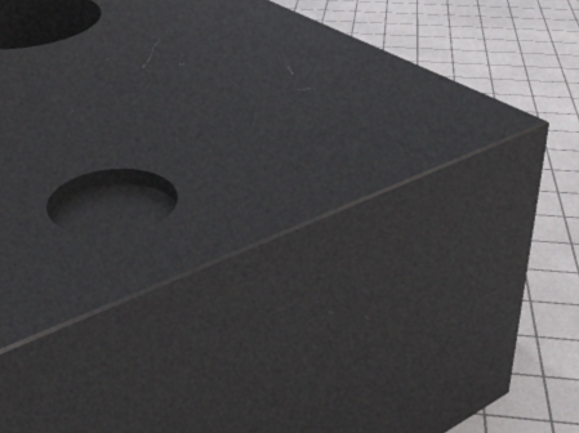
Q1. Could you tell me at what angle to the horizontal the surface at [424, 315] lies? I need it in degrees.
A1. 90 deg

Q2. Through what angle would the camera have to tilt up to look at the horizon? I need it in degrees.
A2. 32 deg

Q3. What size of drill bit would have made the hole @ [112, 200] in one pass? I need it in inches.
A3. 0.9 in

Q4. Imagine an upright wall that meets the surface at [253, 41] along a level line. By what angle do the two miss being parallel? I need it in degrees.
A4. 90 deg

